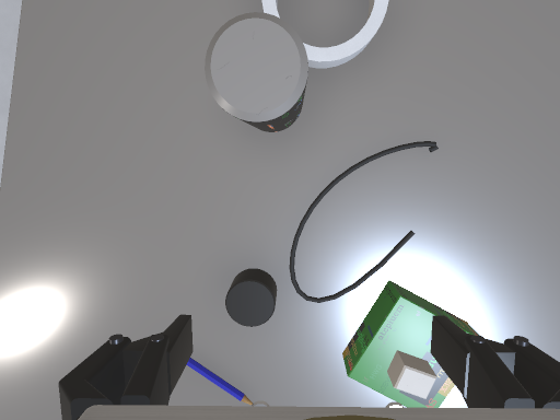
- Is the can near column 258, row 70 further away from the camera than the block near column 411, row 374?
- nope
- I'm trying to tell which is farther from the camera, the box near column 401, row 333 or the pencil near column 218, row 381.
- the pencil
- Find the distance between the spot at column 350, row 287 and the camera. Give it in millimetres.
- 331 millimeters
- Is the spot at column 314, row 384 farther from the camera than the spot at column 368, row 68?
- yep
- Find the real distance, not the image one, between the block near column 411, row 374 and the box near column 401, row 333. Give it in millimetres.
- 33 millimeters
- What's the spatial distance between the can near column 258, row 70 and the pencil near column 218, row 381? Give it in millimetres.
- 298 millimeters
